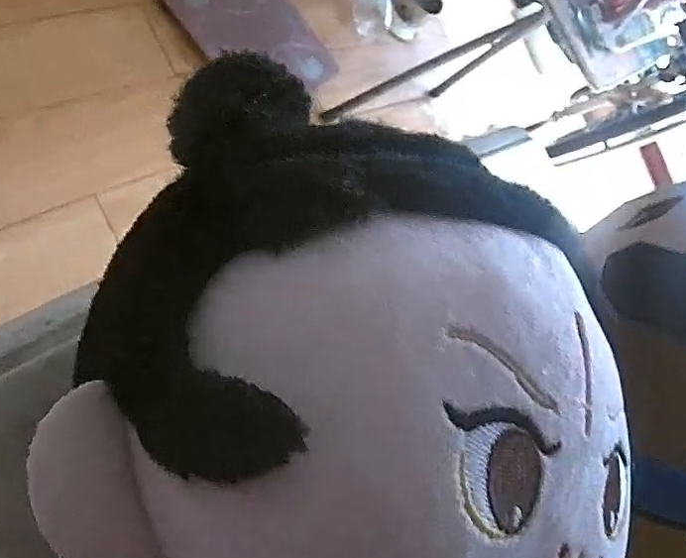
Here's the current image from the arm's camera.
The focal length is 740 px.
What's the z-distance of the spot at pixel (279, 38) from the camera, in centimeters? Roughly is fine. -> 106 cm
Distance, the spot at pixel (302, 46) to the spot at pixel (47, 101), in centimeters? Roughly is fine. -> 44 cm
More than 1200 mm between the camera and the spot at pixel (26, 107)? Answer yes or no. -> No
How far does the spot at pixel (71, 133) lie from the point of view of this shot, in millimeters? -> 774 mm
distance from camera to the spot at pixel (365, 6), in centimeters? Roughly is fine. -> 124 cm
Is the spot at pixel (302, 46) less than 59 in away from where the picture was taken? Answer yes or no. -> Yes
